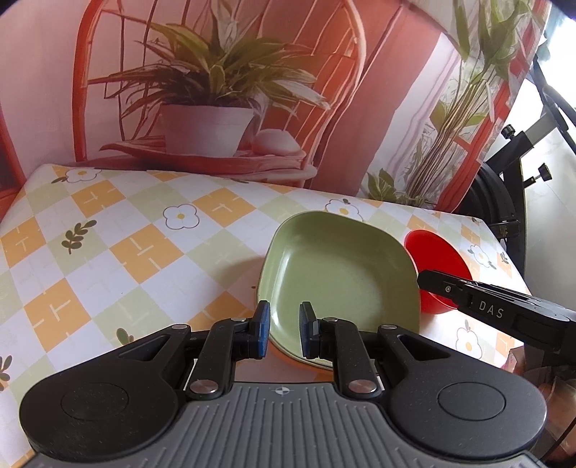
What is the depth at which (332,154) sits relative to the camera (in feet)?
1.596

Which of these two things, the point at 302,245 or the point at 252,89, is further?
the point at 252,89

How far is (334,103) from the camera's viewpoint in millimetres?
391

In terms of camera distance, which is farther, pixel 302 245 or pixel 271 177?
pixel 271 177

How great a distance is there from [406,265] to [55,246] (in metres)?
0.355

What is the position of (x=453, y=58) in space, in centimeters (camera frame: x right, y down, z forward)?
(32.2, -35.0, 33.9)

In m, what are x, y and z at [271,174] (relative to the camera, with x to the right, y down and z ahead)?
(-0.020, -0.124, 0.472)

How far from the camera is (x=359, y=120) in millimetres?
434

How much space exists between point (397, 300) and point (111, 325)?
25.0cm

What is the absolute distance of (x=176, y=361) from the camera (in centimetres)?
7.4

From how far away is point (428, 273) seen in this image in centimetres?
21.1

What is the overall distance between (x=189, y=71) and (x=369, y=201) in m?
0.342

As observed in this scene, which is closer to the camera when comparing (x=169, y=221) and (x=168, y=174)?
(x=169, y=221)

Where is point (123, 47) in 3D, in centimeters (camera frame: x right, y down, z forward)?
(-18.9, -23.4, 21.3)

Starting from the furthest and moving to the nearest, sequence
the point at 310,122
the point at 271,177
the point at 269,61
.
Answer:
the point at 271,177, the point at 310,122, the point at 269,61

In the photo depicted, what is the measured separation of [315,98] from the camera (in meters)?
0.373

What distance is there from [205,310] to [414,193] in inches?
23.69

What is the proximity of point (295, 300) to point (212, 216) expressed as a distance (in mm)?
143

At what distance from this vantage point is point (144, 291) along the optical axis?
0.705ft

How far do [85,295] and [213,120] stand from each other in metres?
0.295

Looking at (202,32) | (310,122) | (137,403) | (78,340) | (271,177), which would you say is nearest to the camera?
(137,403)

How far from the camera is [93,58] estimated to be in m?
0.203

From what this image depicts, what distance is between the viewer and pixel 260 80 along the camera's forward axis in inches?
13.01
